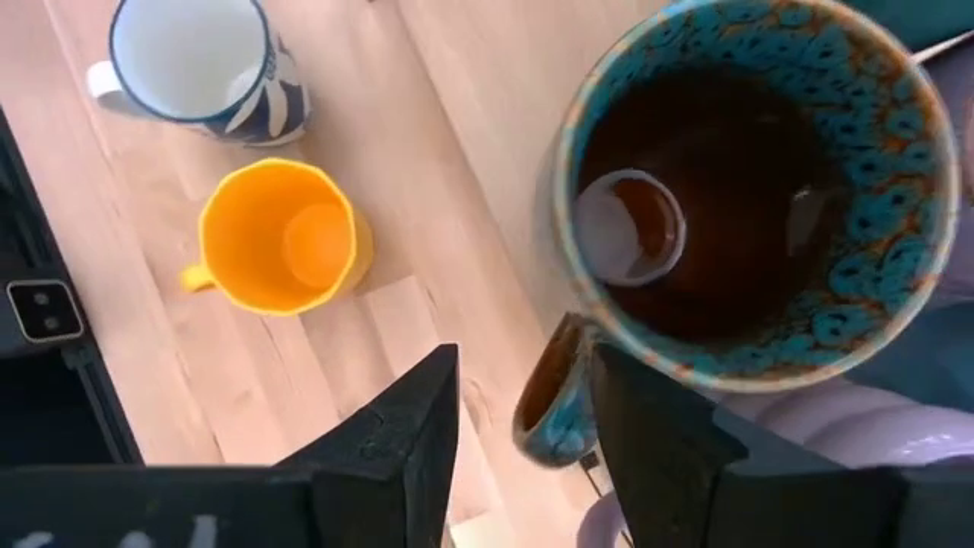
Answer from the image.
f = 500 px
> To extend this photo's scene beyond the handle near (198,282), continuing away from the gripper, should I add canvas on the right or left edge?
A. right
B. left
B
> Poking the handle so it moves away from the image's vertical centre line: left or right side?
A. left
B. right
B
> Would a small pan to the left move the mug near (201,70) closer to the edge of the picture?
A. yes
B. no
B
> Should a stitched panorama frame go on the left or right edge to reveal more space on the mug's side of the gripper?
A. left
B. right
A
